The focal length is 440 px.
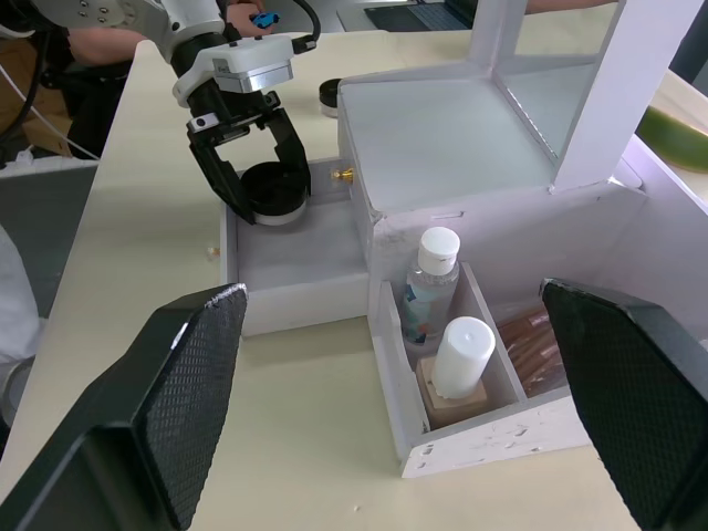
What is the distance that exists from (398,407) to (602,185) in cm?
19.0

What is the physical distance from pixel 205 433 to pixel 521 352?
0.900 feet

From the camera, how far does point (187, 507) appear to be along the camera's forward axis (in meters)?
0.07

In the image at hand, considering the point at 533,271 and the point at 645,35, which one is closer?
the point at 645,35

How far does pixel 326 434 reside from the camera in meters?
0.29

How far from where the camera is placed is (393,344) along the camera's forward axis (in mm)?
274

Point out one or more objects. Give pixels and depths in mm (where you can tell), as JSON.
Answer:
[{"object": "clear bottle", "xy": [428, 283]}, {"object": "cream-beige bottle", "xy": [459, 365], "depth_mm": 208}]

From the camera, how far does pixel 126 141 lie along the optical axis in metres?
0.50

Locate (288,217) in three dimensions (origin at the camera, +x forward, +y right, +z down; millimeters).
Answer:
(349, -52, -34)

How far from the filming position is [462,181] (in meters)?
0.27

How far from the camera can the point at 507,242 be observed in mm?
293

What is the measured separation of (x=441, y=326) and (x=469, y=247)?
59 millimetres

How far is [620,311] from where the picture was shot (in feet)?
0.24

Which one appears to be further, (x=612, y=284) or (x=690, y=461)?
(x=612, y=284)

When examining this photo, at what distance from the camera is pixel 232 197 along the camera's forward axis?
1.078 ft

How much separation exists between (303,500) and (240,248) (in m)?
0.20

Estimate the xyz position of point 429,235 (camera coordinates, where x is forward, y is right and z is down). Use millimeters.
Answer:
(255, 45, -14)

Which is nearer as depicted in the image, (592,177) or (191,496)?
(191,496)
